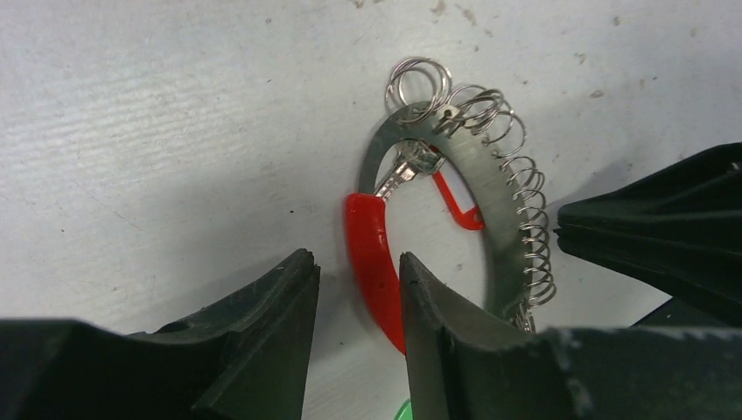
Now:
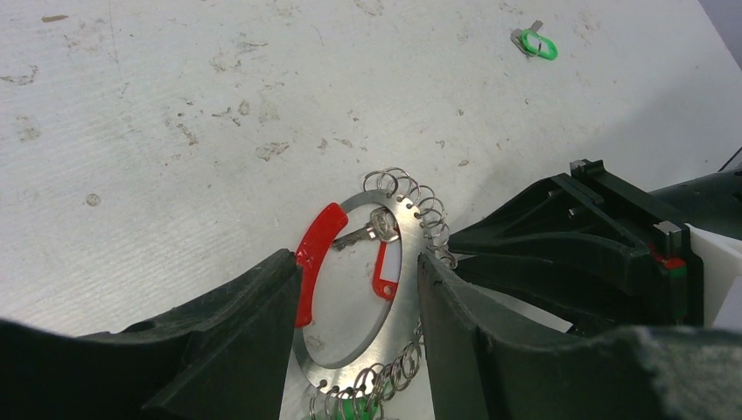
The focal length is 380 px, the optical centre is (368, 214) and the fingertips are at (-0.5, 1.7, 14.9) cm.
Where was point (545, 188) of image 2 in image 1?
[727, 158]
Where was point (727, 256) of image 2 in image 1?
out of view
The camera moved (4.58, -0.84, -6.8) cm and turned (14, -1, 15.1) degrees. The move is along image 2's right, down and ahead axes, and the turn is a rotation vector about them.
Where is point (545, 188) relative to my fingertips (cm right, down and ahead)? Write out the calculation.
In image 1: (727, 158)
Lens distortion: small
Without the rotation = (727, 158) rotated by (-14, 1, -15.1) degrees = (712, 159)
Shift in x = 712 - 545 = 167 px
Pixels from centre = 712 - 368 = 344 px
Depth = (focal length * move right - pixels from centre * move ahead) / shift = (380 * 4.58 - 344 * (-6.8)) / 167 = (1740.4 - (-2339.2)) / 167 = 4079.6 / 167 = 24.4 cm
Right of the camera = (x - centre x) * depth / focal length = (545 - 368) * 24.4 / 380 = 11.4 cm
Down from the camera = (y - centre y) * depth / focal length = (188 - 214) * 24.4 / 380 = -1.7 cm
From the fingertips = (right, down, depth) - fingertips = (11.4, -1.7, 24.4) - (-0.5, 1.7, 14.9) = (11.9, -3.4, 9.5) cm
Would closing now pinch that exact spot? no
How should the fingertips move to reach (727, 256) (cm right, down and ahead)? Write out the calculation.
In image 1: out of view, so can't triangulate
Depth ≈ 14.0 cm
Right of the camera ≈ 13.4 cm
Down from the camera ≈ 1.6 cm
From the fingertips = (right, down, depth) - fingertips = (13.4, 1.6, 14.0) - (-0.5, 1.7, 14.9) = (13.9, -0.1, -0.9) cm
Would closing now pinch that exact spot? no
